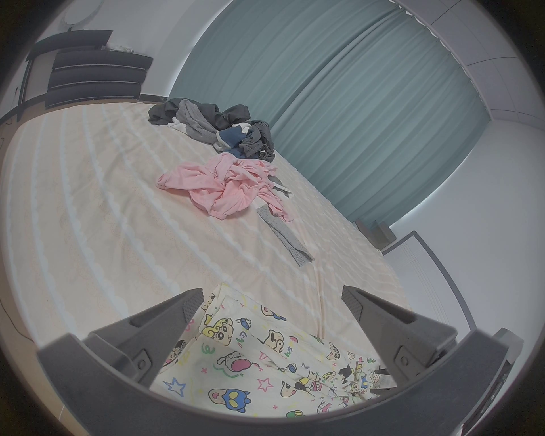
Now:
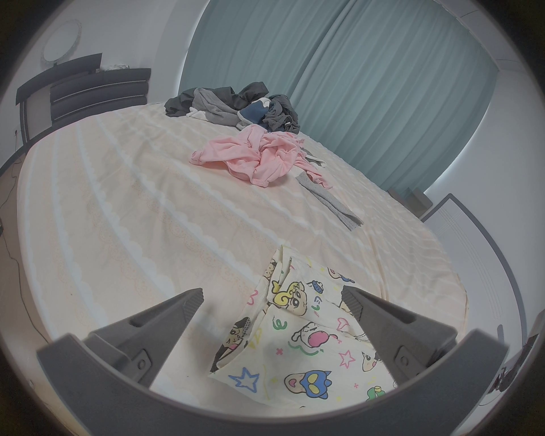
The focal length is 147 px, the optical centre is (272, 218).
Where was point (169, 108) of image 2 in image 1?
[153, 115]
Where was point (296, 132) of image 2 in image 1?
[270, 160]
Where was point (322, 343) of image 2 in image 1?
[244, 369]
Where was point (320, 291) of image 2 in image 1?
[247, 327]
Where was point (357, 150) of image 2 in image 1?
[331, 180]
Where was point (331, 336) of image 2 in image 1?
[253, 364]
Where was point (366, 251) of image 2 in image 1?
[310, 288]
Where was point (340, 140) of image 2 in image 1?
[317, 168]
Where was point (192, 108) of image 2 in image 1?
[174, 118]
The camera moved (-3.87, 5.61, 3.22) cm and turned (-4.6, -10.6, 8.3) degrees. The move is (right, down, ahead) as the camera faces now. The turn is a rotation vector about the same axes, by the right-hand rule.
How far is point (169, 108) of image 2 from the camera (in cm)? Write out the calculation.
Match in image 1: (153, 115)
Lens distortion: too large to triangulate
Estimated depth ≈ 38.5 cm
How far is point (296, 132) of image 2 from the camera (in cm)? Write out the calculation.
Match in image 1: (270, 160)
Lens distortion: too large to triangulate
Estimated depth ≈ 57.0 cm
